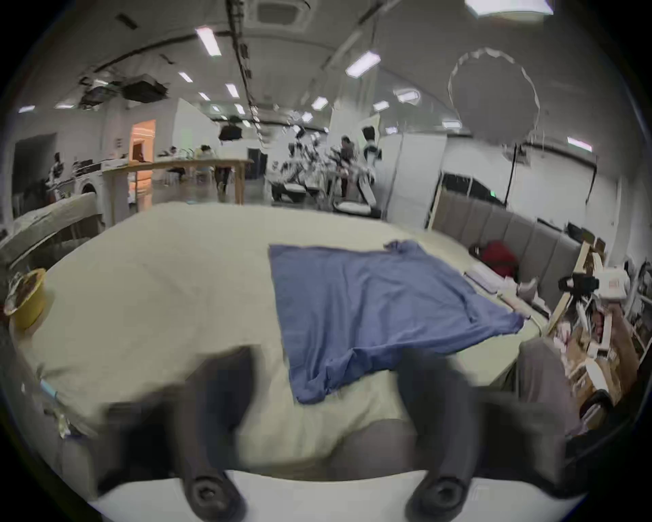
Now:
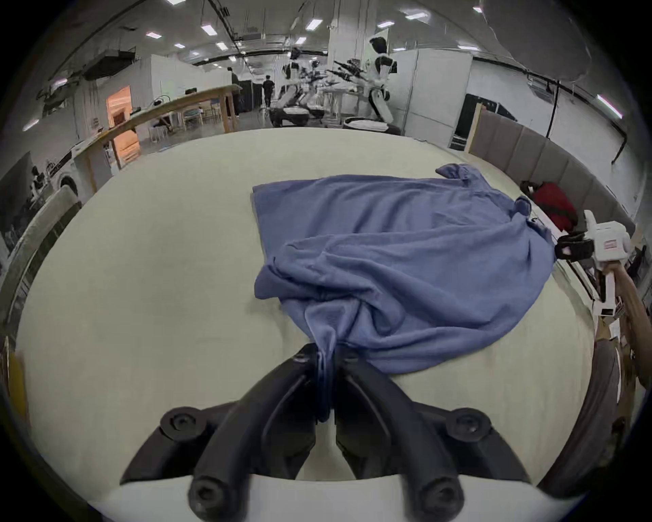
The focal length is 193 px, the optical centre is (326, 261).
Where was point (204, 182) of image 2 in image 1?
[236, 240]
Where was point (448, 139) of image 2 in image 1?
[423, 217]
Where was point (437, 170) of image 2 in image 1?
[384, 245]
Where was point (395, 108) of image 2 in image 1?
[380, 190]
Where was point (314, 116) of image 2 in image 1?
[310, 194]
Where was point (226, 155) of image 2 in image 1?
[246, 225]
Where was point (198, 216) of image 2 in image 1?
[238, 257]
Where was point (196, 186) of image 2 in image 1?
[231, 241]
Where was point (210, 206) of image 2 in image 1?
[244, 254]
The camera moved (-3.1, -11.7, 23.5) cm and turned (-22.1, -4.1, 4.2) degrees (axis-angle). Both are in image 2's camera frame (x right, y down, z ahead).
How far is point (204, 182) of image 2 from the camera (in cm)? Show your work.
Match in image 1: (236, 240)
Lens distortion: too large to triangulate
Estimated depth ≈ 30.2 cm
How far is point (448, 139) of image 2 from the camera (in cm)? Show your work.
Match in image 1: (423, 217)
Lens distortion: too large to triangulate
Estimated depth ≈ 198.2 cm
